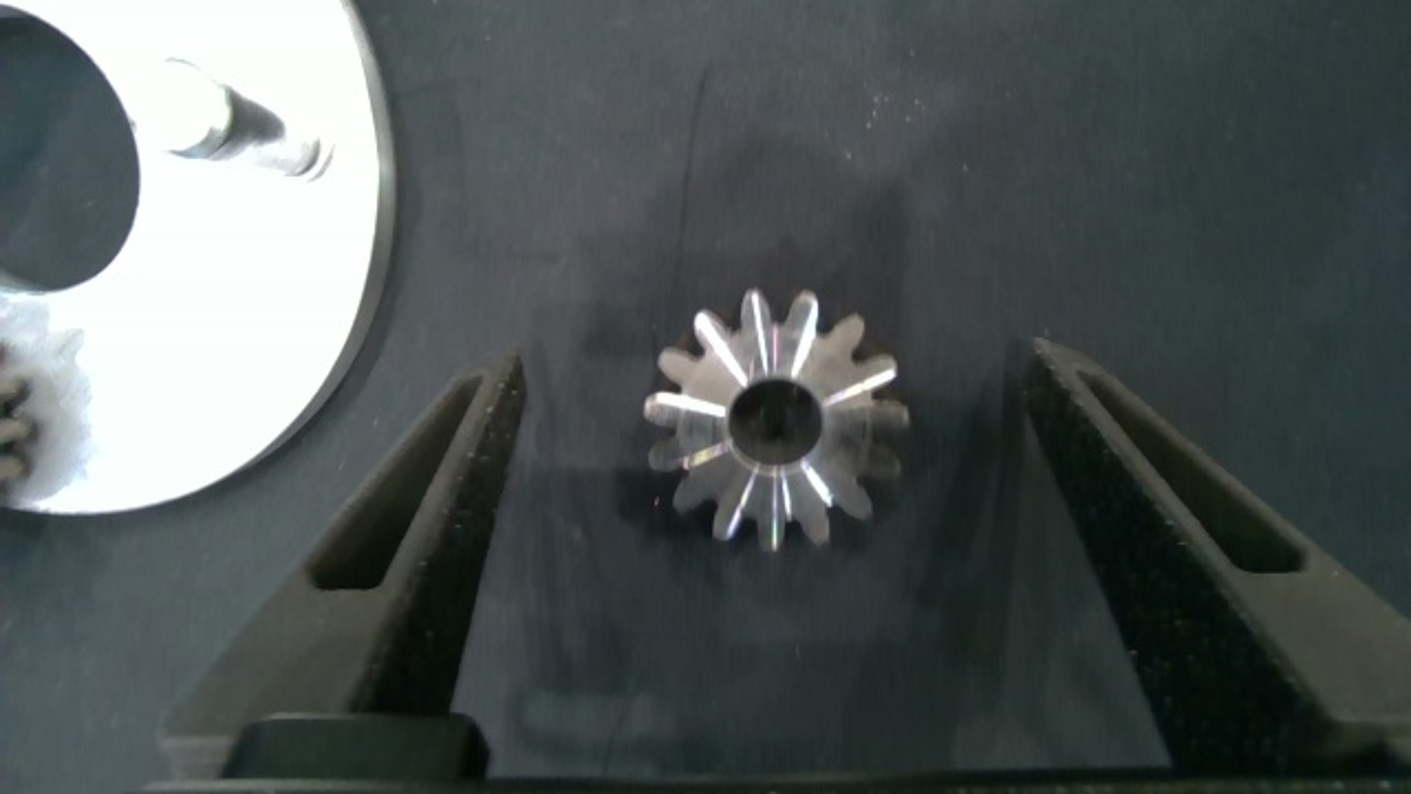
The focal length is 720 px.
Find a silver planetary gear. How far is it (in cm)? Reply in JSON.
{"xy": [781, 444], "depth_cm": 12.2}
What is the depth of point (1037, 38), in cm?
12.5
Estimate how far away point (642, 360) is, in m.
0.140
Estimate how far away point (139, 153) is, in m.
0.130
